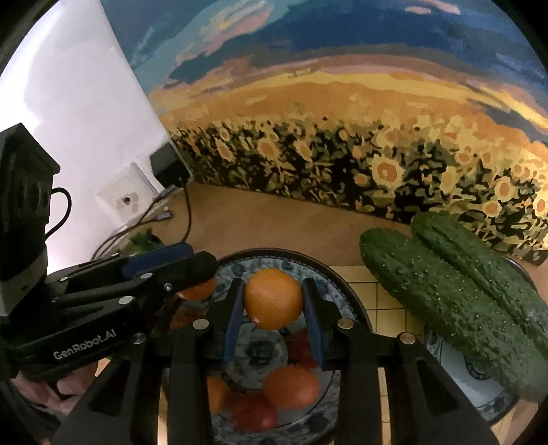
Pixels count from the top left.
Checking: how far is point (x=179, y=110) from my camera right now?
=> Seen from the camera, point (x=179, y=110) lies at a depth of 20.2 centimeters.
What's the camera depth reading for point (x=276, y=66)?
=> By my estimate, point (x=276, y=66) is 11.7 centimeters from the camera.
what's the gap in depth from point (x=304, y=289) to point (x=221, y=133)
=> The distance from the camera to point (x=221, y=133) exceeds that to point (x=304, y=289) by 9.9 centimeters.
